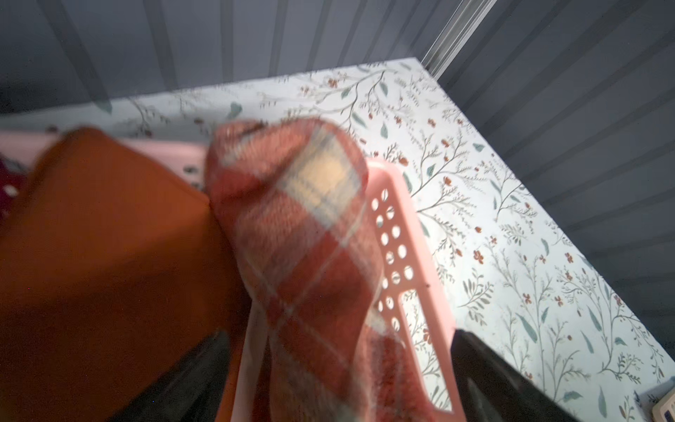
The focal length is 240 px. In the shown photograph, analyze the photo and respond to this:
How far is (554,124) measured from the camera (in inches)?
15.45

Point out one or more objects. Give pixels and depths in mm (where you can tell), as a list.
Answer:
- woolly plaid skirt (303,234): 114 mm
- perforated pink plastic basket (387,171): 185 mm
- smooth matt rust-orange skirt (109,256)

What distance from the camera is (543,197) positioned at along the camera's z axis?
43.9 centimetres

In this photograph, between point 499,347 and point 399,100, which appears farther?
point 399,100

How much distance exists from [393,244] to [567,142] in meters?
0.42

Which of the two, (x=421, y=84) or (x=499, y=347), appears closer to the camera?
(x=499, y=347)

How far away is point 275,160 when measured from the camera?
4.87 inches

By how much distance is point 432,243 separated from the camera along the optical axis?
0.28 m

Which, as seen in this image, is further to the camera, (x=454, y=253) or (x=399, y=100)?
(x=399, y=100)

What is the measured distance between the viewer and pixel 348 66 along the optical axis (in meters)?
0.37

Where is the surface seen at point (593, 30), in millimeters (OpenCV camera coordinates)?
(356, -234, 327)

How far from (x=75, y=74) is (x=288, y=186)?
0.682ft

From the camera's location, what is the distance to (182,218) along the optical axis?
125mm

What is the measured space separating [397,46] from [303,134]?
14.57 inches

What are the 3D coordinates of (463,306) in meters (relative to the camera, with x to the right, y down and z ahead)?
(0.137, 0.097, 0.256)

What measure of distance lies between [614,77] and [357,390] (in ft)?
1.66

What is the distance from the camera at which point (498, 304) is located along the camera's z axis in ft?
0.90

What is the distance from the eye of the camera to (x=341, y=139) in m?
0.13
